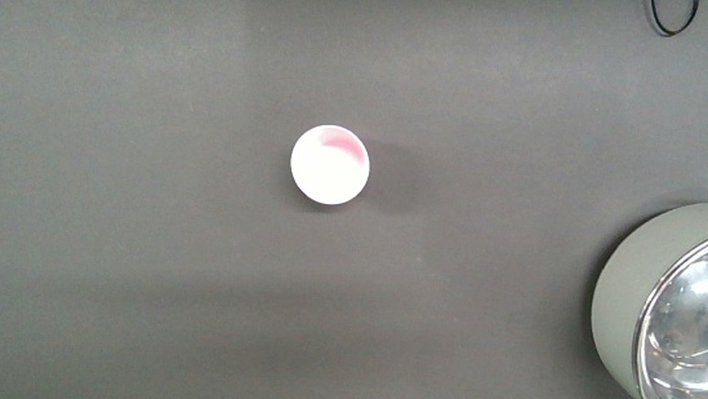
The pink cup at x=330, y=164 — how wide is it in reality? Round it.
Somewhere near 0.09 meters.
What distance separates the pale green pot at x=619, y=300 from the camera? Round it.
It's about 0.52 meters away.
